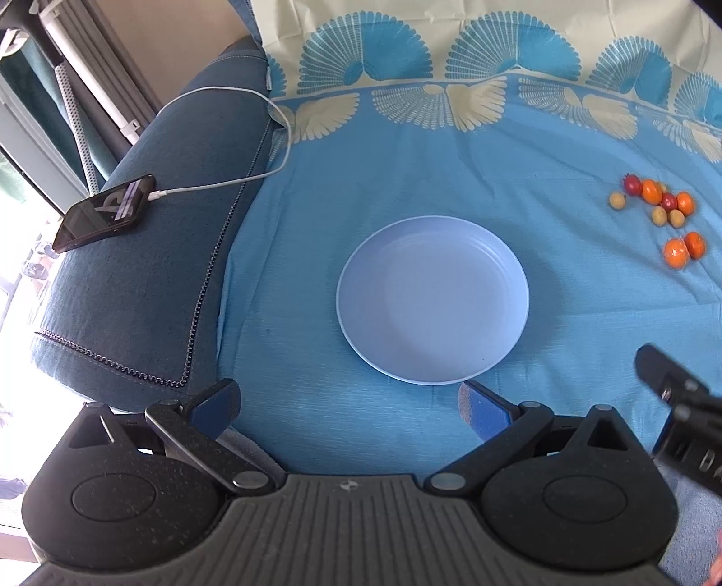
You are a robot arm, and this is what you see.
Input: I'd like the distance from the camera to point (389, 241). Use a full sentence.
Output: The distance from the camera to point (389, 241) is 14.7 inches.
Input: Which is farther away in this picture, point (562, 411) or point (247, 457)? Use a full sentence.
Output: Of point (562, 411) and point (247, 457), the camera is farther from point (247, 457).
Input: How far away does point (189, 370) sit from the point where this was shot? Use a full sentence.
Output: From the viewpoint of this photo, point (189, 370) is 12.4 inches away.
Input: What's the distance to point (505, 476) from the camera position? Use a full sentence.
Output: Point (505, 476) appears at a camera distance of 2.3 inches.
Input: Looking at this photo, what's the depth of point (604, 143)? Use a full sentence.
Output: Along the camera's viewing axis, point (604, 143) is 15.1 inches out.
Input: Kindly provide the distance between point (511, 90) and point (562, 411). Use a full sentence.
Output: The distance of point (511, 90) from point (562, 411) is about 20.5 inches.
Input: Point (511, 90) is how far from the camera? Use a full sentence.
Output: Along the camera's viewing axis, point (511, 90) is 18.0 inches out.
